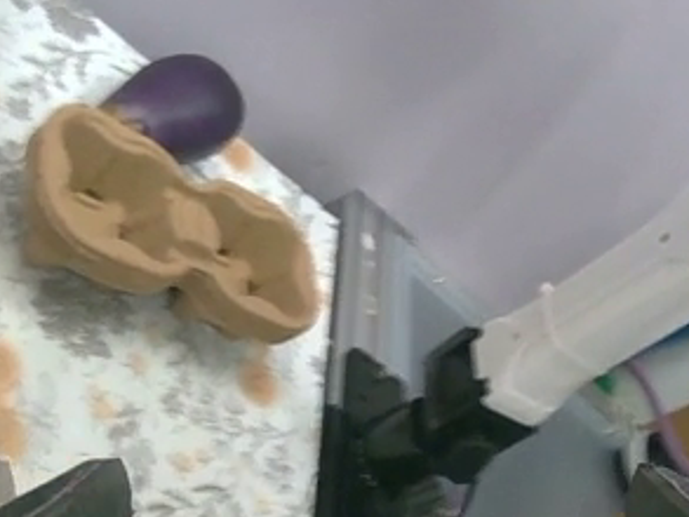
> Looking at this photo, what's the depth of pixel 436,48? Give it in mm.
798 millimetres
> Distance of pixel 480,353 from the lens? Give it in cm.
63.4 centimetres
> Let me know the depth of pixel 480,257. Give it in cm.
97.0 centimetres
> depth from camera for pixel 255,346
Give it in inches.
26.9 inches
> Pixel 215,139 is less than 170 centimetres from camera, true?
yes
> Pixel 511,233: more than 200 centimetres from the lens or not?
no
